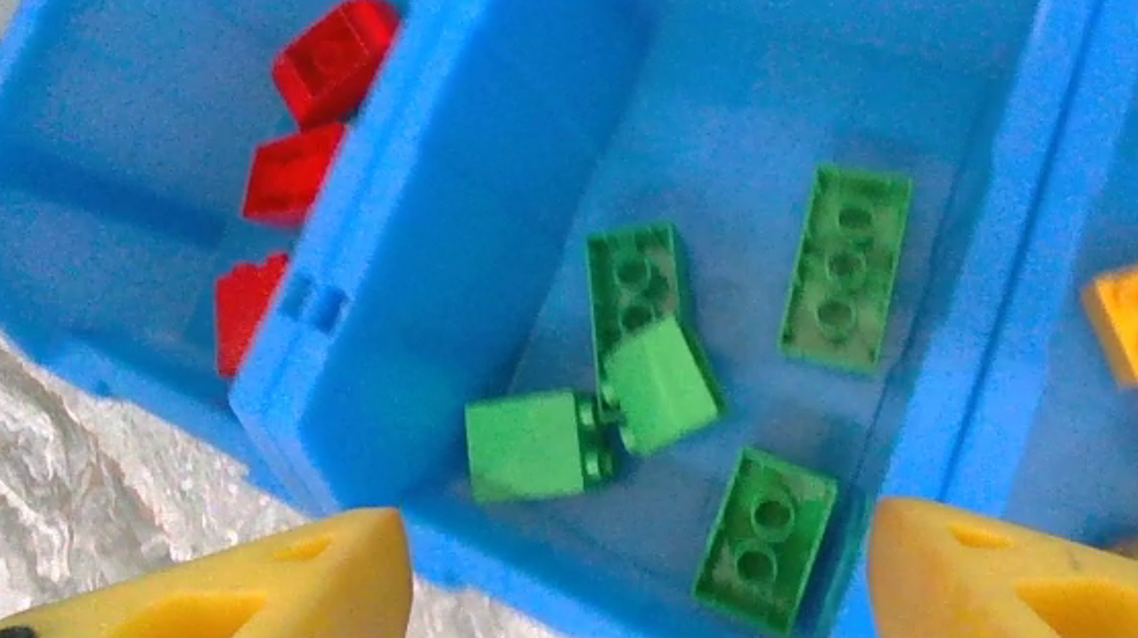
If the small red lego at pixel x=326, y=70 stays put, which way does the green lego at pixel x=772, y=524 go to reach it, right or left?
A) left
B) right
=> A
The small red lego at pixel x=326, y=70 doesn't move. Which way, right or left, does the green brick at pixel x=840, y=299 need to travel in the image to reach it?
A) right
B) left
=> B
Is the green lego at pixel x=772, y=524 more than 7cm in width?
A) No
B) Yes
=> A
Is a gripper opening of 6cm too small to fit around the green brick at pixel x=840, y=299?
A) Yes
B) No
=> B
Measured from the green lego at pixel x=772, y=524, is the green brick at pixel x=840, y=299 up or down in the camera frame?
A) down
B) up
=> B
